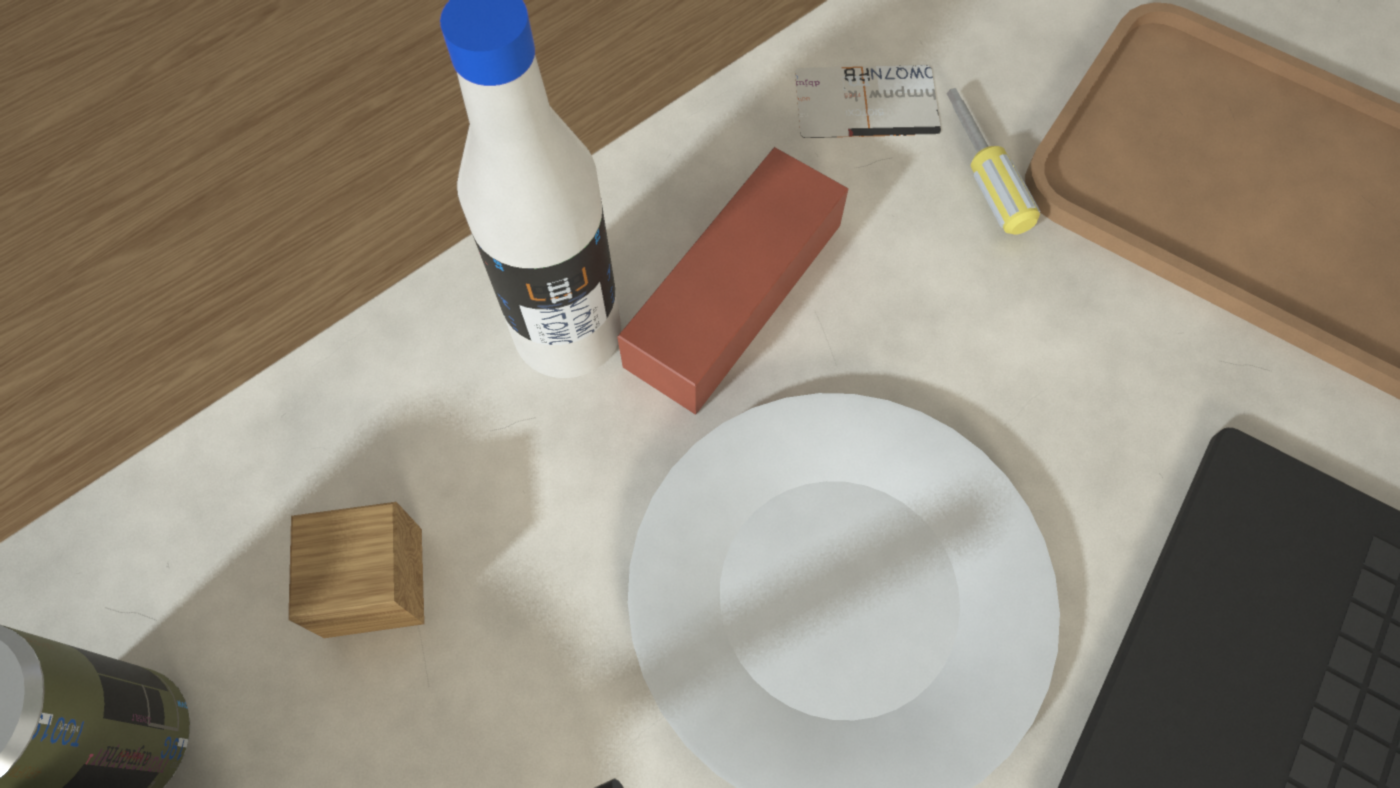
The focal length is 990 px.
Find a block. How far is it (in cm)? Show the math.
Position in the image: (356, 570)
Edges: (290, 572), (422, 567)
Size in the image = sqrt((422 - 290)^2 + (572 - 567)^2) = 132 px
True size ≈ 5.9 cm
Distance = focal length * true size / size in the image = 990 * 5.9 / 132 = 44.2 cm
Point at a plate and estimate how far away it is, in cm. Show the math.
Position in the image: (843, 600)
Edges: (628, 590), (1056, 590)
Size in the image = 1056 - 628 = 428 px
True size ≈ 20.6 cm
Distance = focal length * true size / size in the image = 990 * 20.6 / 428 = 47.6 cm
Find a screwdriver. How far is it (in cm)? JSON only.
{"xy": [997, 177], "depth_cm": 56.8}
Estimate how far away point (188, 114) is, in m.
1.49
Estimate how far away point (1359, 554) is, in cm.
48.9
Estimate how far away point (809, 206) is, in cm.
54.0
